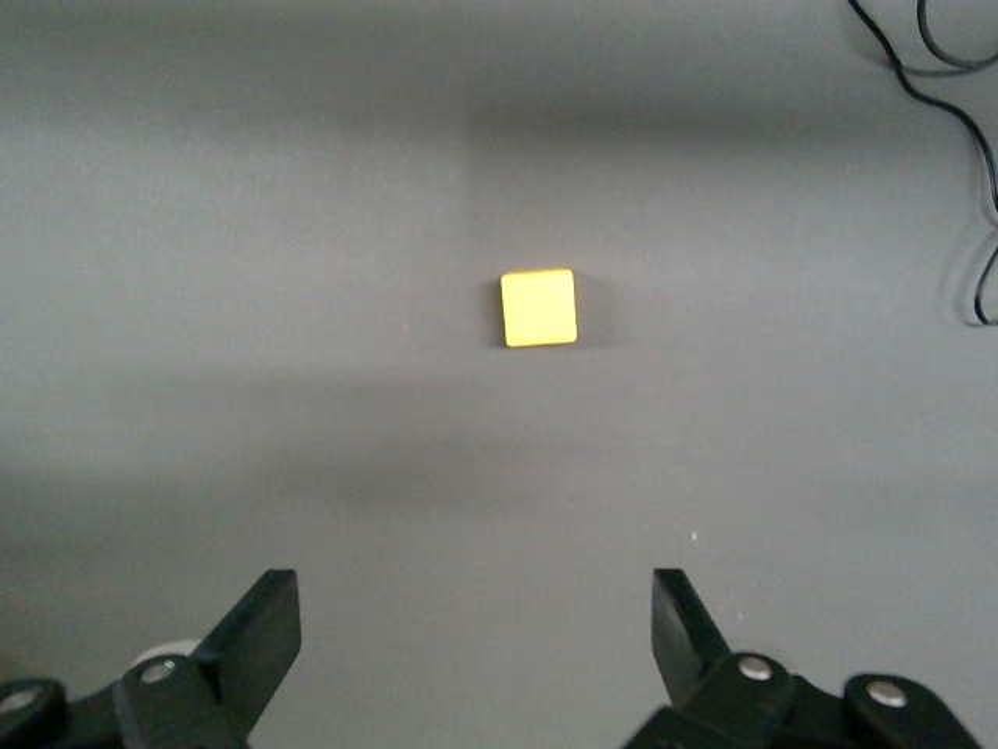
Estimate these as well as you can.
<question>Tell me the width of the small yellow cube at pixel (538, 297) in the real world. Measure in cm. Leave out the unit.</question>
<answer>4.9</answer>
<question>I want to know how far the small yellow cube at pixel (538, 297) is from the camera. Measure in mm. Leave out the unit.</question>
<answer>425</answer>
